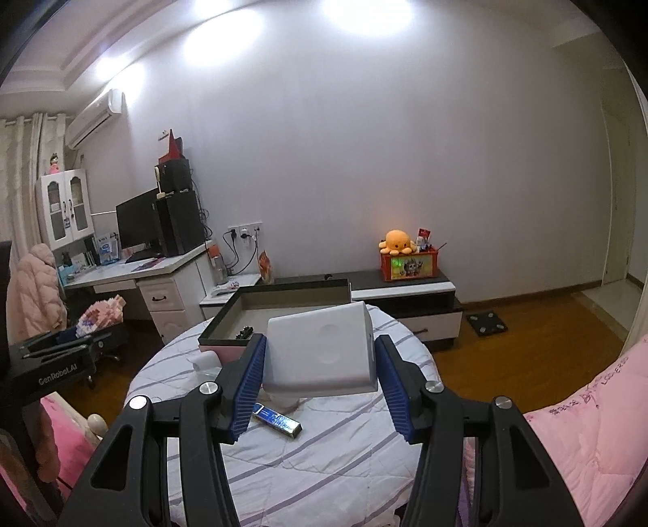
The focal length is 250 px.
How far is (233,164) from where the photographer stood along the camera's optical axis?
1.42m

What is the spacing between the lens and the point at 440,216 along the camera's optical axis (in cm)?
143.8

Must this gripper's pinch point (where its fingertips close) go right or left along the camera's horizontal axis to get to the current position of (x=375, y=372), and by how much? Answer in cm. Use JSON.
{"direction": "right", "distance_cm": 2.3}

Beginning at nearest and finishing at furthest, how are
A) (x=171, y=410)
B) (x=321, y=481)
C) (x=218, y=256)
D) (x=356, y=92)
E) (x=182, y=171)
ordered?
1. (x=171, y=410)
2. (x=321, y=481)
3. (x=356, y=92)
4. (x=182, y=171)
5. (x=218, y=256)

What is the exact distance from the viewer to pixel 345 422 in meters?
0.28

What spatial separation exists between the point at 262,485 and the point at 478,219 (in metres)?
1.77

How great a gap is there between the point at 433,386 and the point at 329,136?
152.0 centimetres

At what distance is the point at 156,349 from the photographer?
1654 mm

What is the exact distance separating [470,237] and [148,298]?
81.76 inches

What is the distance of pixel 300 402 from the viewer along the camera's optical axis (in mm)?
328

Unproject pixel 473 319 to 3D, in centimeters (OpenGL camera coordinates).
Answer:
(109.5, -29.5, -151.6)

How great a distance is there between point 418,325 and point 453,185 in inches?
35.70

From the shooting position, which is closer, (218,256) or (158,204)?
(158,204)

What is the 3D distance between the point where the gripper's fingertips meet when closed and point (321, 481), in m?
0.20

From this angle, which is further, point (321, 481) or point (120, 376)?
point (120, 376)

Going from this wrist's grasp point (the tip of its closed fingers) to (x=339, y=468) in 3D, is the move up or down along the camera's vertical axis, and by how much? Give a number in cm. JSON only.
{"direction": "down", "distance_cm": 17.7}

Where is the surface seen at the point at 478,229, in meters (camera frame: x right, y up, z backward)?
(1.092, 0.328, -1.434)

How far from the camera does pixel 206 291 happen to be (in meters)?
1.46

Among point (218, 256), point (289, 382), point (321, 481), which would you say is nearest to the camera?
point (289, 382)

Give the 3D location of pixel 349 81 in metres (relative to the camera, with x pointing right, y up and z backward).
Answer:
(0.182, 1.184, -1.161)

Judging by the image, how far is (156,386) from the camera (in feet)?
1.19

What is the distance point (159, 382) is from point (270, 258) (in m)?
1.30

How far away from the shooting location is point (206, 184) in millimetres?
1472

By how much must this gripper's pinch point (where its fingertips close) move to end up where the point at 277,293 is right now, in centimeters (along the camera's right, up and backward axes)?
(-10.5, -0.2, -48.3)

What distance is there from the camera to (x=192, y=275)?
133.1 centimetres

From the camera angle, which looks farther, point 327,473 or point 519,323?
point 519,323

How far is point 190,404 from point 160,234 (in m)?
1.54
